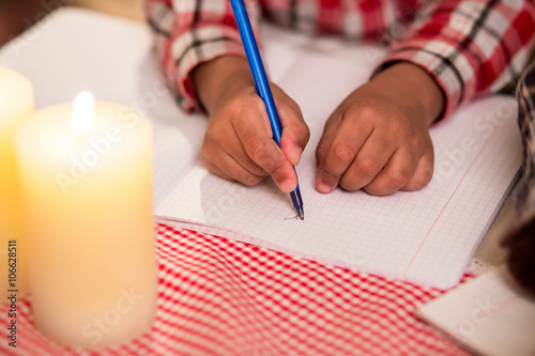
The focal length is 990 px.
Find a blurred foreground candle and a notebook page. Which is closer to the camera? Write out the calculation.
Blurred foreground candle: at (89, 222), depth ≈ 46.6 cm
Notebook page: at (365, 217), depth ≈ 58.9 cm
Depths: 46.6 < 58.9
Closer: blurred foreground candle
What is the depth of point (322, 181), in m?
0.611
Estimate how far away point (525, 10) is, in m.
0.753
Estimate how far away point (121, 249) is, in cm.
48.1
